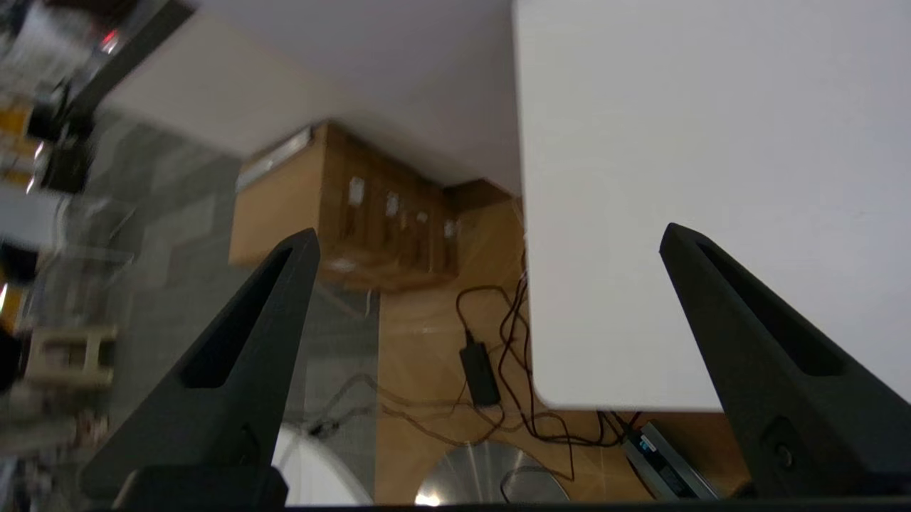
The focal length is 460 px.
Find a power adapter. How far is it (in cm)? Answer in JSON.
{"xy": [475, 360], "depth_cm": 144.5}
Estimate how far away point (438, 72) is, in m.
0.883
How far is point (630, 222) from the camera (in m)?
0.512
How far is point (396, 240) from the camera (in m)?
1.348
